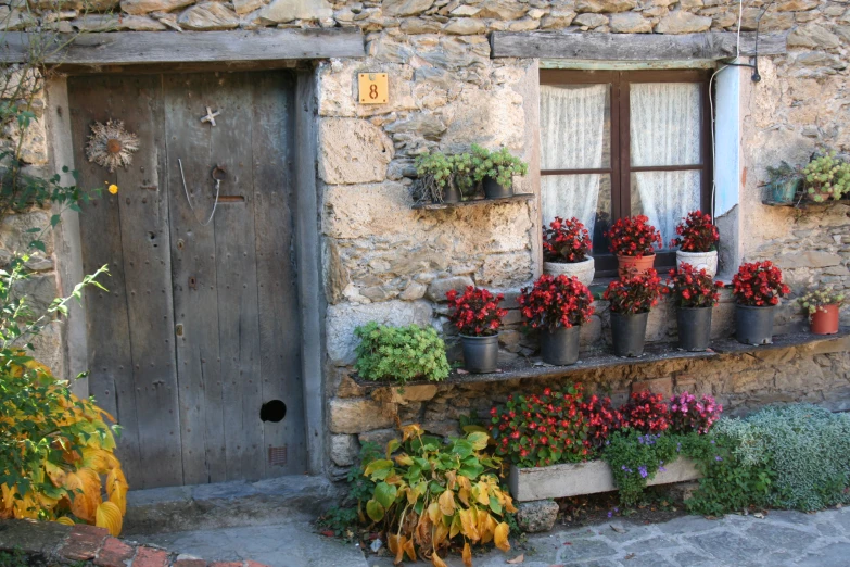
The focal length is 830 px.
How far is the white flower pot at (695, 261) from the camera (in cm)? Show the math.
Edge pixels: (676, 262), (717, 262)
True size: about 24.3 cm
Size in pixels = 717 - 676 = 41 px
Depth = focal length * true size / size in pixels = 830 * 24.3 / 41 = 491.9 cm
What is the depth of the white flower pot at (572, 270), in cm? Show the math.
Edge pixels: (543, 271), (595, 271)
True size: about 28.3 cm
Size in pixels = 595 - 543 = 52 px
Depth = focal length * true size / size in pixels = 830 * 28.3 / 52 = 451.7 cm
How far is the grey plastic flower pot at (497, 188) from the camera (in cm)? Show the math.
Edge pixels: (483, 188), (513, 188)
True size: about 15.6 cm
Size in pixels = 513 - 483 = 30 px
Depth = focal length * true size / size in pixels = 830 * 15.6 / 30 = 431.6 cm
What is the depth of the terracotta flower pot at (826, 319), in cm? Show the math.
Edge pixels: (825, 305), (825, 335)
True size: about 17.7 cm
Size in pixels = 335 - 305 = 30 px
Depth = focal length * true size / size in pixels = 830 * 17.7 / 30 = 489.7 cm
